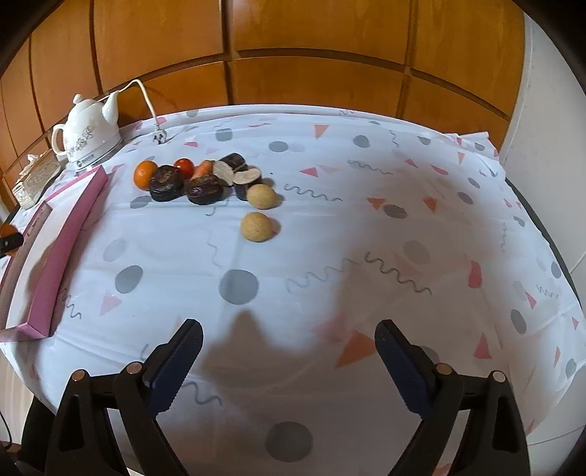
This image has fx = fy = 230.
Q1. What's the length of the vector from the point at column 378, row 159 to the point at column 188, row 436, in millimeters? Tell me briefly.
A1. About 391 mm apart.

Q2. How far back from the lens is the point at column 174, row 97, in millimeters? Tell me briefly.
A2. The point at column 174, row 97 sits about 378 mm away.

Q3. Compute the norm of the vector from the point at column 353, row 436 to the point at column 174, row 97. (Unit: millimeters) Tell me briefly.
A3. Straight line: 625 mm.

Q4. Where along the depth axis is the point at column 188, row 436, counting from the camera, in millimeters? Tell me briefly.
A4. It's roughly 92 mm from the lens.

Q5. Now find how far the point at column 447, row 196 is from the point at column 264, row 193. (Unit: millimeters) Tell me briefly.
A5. About 260 mm.

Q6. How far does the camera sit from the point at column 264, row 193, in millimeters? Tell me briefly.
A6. I'd estimate 212 mm.

